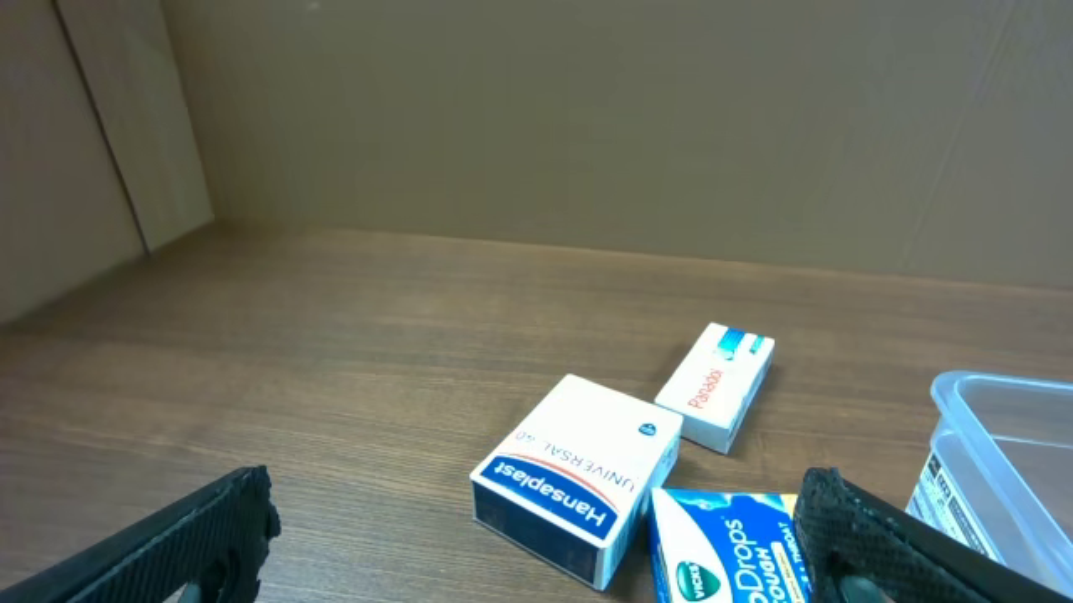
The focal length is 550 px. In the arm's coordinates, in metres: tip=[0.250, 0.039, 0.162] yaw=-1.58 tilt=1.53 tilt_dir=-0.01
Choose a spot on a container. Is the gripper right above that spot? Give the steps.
Container: pixel (993, 494)
Where the gripper would land: below the image
Gap right in the image ≈ 0.158 m
Gap up in the image ≈ 0.063 m
Image right, in the arm's axes = (cos(yaw), sin(yaw)) = (cos(-1.58), sin(-1.58)) = (-0.009, -1.000)
Image up, in the arm's axes = (-sin(yaw), cos(yaw)) = (1.000, -0.009)
Move = gap right × image right + gap up × image up = 0.158 × (-0.009, -1.000) + 0.063 × (1.000, -0.009) = (0.062, -0.159) m
New position = tip + move = (0.250, 0.039) + (0.062, -0.159) = (0.312, -0.120) m
Distance to move = √(0.062² + (-0.159)²) = 0.171 m
Lined up (within 0.02 m)? 0.171 ≥ 0.02, so no
